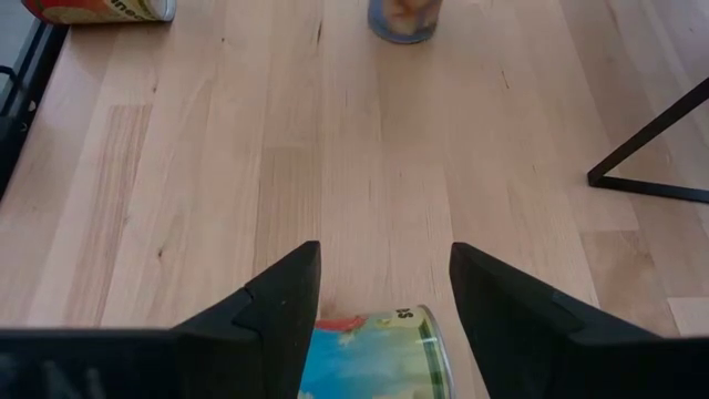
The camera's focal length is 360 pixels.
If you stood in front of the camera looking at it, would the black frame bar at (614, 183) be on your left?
Yes

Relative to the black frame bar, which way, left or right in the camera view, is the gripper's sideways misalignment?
Left

